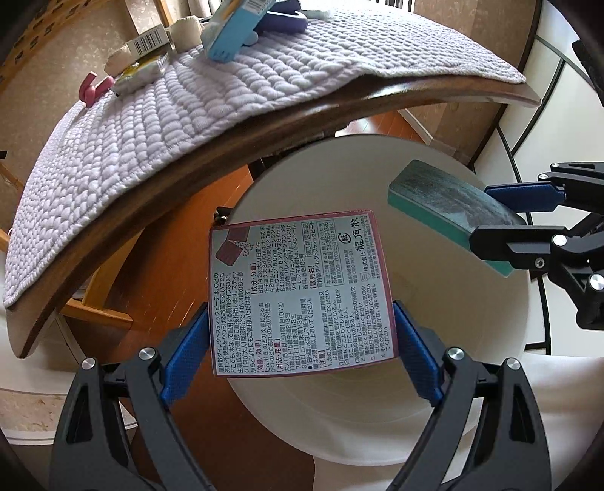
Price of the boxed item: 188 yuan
Prompt: Give me the range from the camera to the spot at pixel (298, 291). No need to be exact.
Response: 113 mm

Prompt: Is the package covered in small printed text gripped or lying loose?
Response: Gripped between the jaws

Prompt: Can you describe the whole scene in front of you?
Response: A gripper with blue-padded jaws holds a box covered in small print over a round white container, while another gripper at the right holds a teal-edged box. Behind them is a wooden table with a pale quilted cover and several small items on it. The floor below is reddish-brown.

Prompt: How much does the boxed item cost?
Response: 188 yuan

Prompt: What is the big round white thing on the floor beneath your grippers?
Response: A bin or tub

